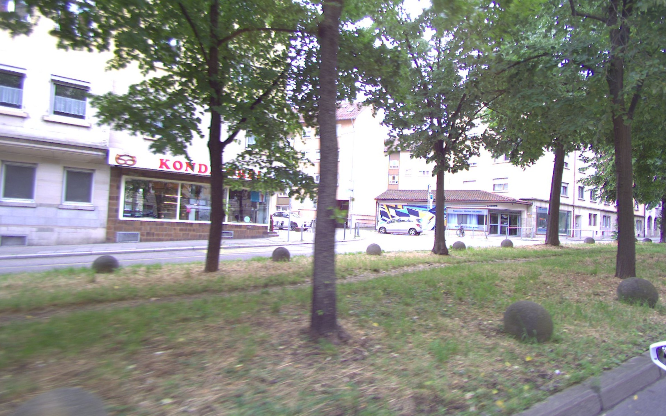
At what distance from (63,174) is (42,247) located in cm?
309

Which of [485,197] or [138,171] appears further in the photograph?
[485,197]

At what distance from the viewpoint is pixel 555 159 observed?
48.7 ft

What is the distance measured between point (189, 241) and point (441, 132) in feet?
38.4

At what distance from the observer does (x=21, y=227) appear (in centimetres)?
1346

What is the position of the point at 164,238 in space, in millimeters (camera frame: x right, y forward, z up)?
(-8015, 16030, -1248)

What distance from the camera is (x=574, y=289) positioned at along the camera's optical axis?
5958 millimetres

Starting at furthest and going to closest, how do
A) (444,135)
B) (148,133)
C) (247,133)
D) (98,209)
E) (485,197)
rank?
(485,197)
(98,209)
(444,135)
(247,133)
(148,133)

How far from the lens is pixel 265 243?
629 inches

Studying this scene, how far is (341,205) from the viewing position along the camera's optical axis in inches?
142

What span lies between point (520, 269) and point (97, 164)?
646 inches

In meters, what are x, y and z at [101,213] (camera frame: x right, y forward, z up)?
(-10.17, 14.84, -0.14)

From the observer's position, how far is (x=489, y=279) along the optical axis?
21.2ft

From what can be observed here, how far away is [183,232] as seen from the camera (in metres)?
16.4

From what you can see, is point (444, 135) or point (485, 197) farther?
point (485, 197)

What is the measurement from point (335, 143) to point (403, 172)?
61.7m

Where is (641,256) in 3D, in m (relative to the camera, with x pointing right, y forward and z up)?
(9.57, 10.68, -1.37)

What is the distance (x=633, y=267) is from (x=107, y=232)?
18412 mm

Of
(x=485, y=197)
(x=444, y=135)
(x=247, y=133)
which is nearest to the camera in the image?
(x=247, y=133)

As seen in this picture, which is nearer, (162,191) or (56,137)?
(56,137)

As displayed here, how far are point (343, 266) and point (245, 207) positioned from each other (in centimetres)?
1577

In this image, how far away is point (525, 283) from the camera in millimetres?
6289

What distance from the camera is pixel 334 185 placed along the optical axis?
3.67 metres
